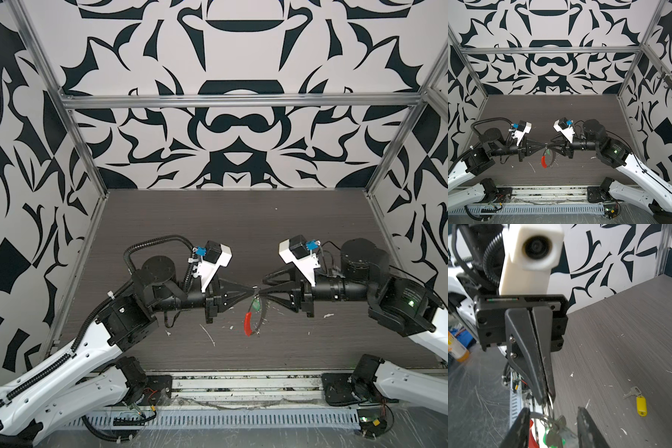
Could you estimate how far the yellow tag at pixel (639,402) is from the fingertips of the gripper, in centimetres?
39.1 cm

